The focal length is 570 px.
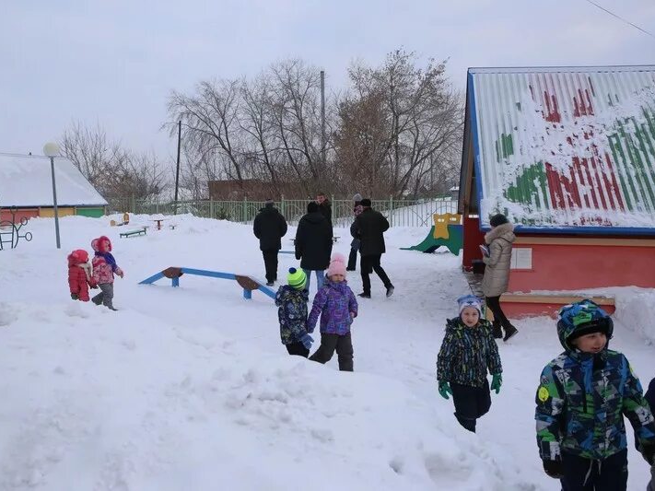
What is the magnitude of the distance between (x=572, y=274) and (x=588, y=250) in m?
0.40

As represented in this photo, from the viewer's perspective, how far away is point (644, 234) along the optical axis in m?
7.80

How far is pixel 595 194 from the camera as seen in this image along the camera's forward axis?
8.12 m

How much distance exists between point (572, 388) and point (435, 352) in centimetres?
426

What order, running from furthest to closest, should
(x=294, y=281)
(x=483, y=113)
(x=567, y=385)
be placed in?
1. (x=483, y=113)
2. (x=294, y=281)
3. (x=567, y=385)

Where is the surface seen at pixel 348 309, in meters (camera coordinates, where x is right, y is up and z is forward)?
(0.22, -0.65, 5.81)

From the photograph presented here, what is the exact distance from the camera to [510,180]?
8.46 meters

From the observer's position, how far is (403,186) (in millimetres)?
33910

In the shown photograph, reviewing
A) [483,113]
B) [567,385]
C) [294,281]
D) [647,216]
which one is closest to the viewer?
[567,385]

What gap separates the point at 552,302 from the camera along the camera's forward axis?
8.00m

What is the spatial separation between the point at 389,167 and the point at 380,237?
78.5 feet

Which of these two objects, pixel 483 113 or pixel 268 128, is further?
pixel 268 128

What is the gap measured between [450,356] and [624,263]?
478 centimetres

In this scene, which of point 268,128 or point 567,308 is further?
point 268,128

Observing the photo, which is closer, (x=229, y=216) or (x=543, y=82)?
(x=543, y=82)

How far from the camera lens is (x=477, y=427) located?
5056 mm

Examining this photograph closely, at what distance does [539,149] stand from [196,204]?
2759cm

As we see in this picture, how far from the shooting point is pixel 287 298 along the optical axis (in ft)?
18.9

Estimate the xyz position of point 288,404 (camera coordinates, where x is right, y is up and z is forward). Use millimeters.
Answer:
(-246, -1015, 3648)

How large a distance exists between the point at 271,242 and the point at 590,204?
5.52 metres

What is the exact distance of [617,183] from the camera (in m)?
8.26

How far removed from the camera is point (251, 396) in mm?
3653

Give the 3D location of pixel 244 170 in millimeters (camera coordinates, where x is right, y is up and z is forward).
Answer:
(-5625, 5066, 38925)
